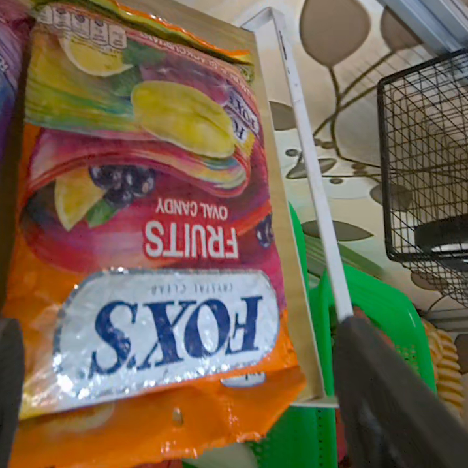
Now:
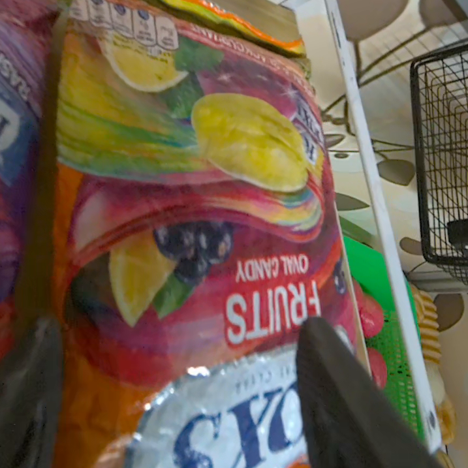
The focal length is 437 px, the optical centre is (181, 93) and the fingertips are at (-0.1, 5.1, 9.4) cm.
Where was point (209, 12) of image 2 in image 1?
[158, 24]
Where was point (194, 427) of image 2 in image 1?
[114, 309]
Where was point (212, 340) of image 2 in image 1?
[131, 249]
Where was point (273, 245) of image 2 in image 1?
[193, 193]
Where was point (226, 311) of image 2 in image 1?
[145, 231]
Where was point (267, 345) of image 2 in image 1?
[182, 265]
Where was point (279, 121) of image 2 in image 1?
[209, 105]
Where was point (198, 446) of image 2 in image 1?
[118, 325]
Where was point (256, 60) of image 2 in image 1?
[196, 60]
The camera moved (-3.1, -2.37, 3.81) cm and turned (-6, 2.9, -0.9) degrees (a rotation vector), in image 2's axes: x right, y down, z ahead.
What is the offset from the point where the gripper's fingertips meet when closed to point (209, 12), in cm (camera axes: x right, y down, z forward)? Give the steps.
Match in image 1: (158, 24)
Lens distortion: small
Corrected for the turn = (158, 24) rotated by (6, -2.9, 0.9) degrees = (136, -25)
Disparity in x = 136 - 209 = -73 px
Pixels from centre = 136 - 181 = -45 px
Depth = (focal length · move right - pixels from centre · move ahead) / disparity = (437 · (-3.1) - (-45) · 3.81) / (-73) = (-1354.7 - (-171.45)) / (-73) = -1183.25 / (-73) = 16.2 cm
Right of the camera ≈ 1.1 cm
Down from the camera ≈ -2.8 cm
Offset = (right, down, depth) - fingertips = (1.1, -2.8, 16.2) - (-0.1, 5.1, 9.4) = (1.2, -7.9, 6.8) cm
Between the fingers? no
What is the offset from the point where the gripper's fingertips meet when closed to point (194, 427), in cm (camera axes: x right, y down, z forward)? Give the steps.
Match in image 1: (114, 309)
Lens distortion: small
Corrected for the turn = (114, 309) rotated by (6, -2.9, 0.9) degrees = (92, 255)
Disparity in y = 255 - 427 = -172 px
Pixels from centre = 255 - 93 = 162 px
Depth = (focal length · move down - pixels from centre · move ahead) / disparity = (437 · (-2.37) - 162 · 3.81) / (-172) = (-1035.69 - 617.22) / (-172) = -1652.91 / (-172) = 9.6 cm
Right of the camera ≈ 0.3 cm
Down from the camera ≈ 6.9 cm
Offset = (right, down, depth) - fingertips = (0.3, 6.9, 9.6) - (-0.1, 5.1, 9.4) = (0.4, 1.8, 0.2) cm
Between the fingers? maybe
